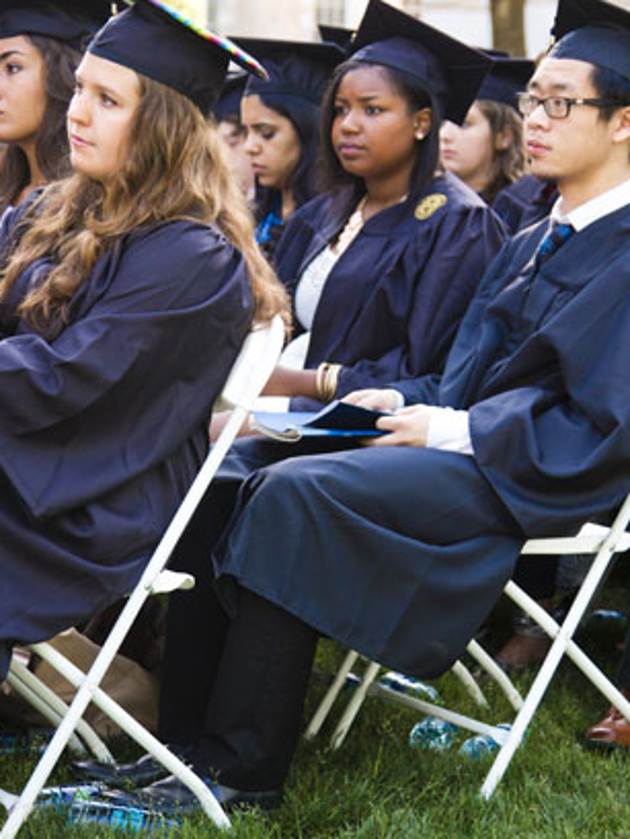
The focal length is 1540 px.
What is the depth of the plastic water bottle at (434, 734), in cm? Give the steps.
Edge pixels: (409, 732), (459, 732)
Physical size ~ 13.0 cm
Size in the image = 459 - 409 = 50 px
Distance = focal length * physical size / size in the image = 1540 * 13.0 / 50 = 400.4 cm
